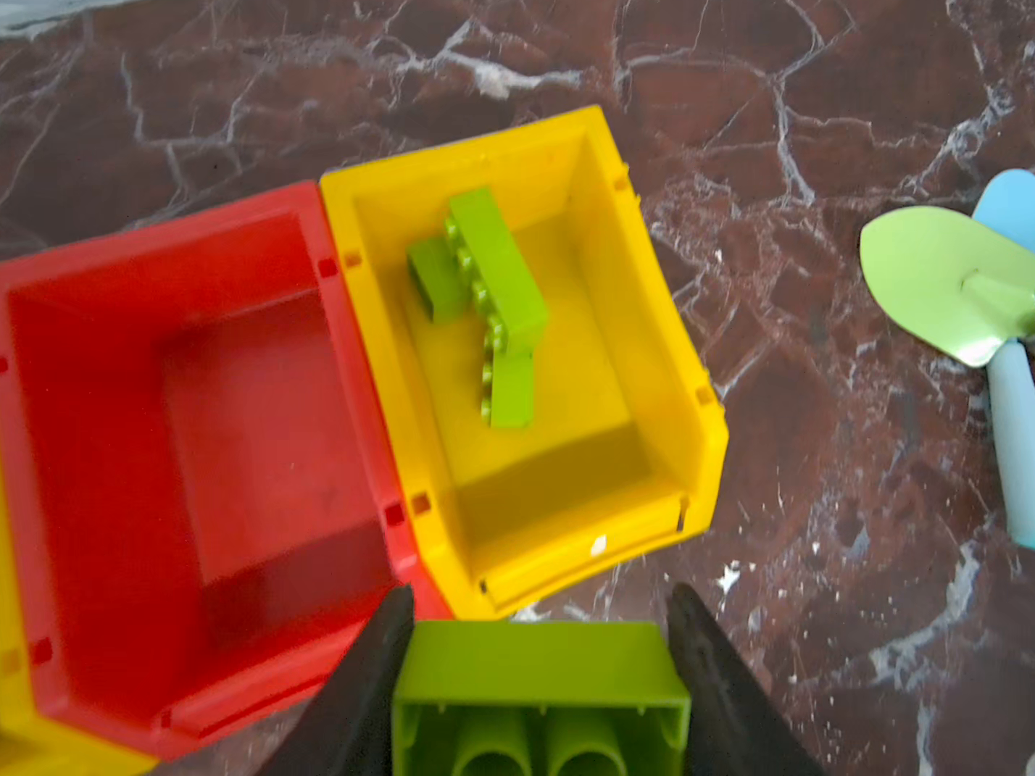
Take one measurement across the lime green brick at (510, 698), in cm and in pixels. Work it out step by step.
Actual size: about 4.3 cm
Opposite edges: (393, 698), (690, 698)
Size in the image = 690 - 393 = 297 px
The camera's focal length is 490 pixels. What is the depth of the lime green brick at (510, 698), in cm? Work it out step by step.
Distance from the camera = focal length * actual size / size in the image = 490 * 4.3 / 297 = 7.1 cm
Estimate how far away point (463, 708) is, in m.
0.072
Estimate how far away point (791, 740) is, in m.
0.060
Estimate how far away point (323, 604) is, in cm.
22.9
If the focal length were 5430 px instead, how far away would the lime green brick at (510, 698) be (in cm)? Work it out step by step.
Distance from the camera = focal length * actual size / size in the image = 5430 * 4.3 / 297 = 78.6 cm
